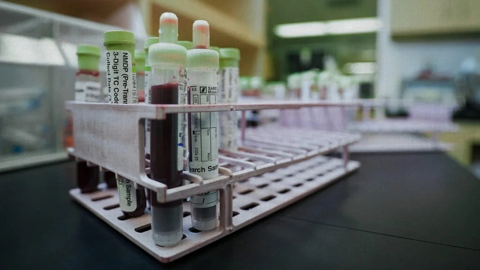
The blood collection tube at (167, 129) — how wide is it in reality? Roughly is fine.
=> 15 millimetres
Need the blood collection tube at (167, 129)'s length. Roughly is fine.
=> 116 millimetres
How far is the blood collection tube at (167, 129) from me, looking through this camera? Roughly is fine.
=> 187 millimetres
I'm wondering how far the light green cap at (167, 55) is from the blood collection tube at (167, 129). Roughly is fine.
=> 36 millimetres
